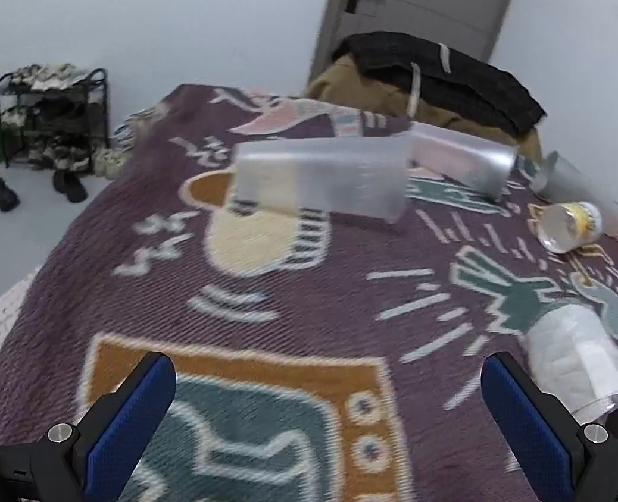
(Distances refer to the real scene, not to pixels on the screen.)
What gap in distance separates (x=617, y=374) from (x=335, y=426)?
18.3 centimetres

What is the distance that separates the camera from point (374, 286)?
11.20 inches

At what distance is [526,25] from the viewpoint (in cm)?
123.5

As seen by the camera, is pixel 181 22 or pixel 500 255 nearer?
pixel 500 255

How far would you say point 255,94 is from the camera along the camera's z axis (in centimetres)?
48.7

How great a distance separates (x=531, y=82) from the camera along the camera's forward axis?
1257 millimetres

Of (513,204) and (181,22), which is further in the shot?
(181,22)

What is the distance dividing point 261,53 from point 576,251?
157.5 cm

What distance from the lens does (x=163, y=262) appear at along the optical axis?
10.06 inches

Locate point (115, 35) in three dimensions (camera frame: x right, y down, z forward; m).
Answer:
(-0.948, -1.030, 1.367)

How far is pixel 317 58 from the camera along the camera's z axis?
1.555 m

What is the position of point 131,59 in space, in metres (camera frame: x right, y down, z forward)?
(-0.877, -0.929, 1.461)

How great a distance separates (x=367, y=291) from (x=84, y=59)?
1914mm

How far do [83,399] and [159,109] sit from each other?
1.283 feet

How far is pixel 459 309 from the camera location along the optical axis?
28.1cm

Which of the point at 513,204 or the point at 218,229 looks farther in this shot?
the point at 513,204

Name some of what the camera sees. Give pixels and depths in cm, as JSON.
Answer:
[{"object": "dark garment", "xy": [448, 77], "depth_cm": 69.6}]

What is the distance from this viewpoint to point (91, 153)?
155.3 centimetres
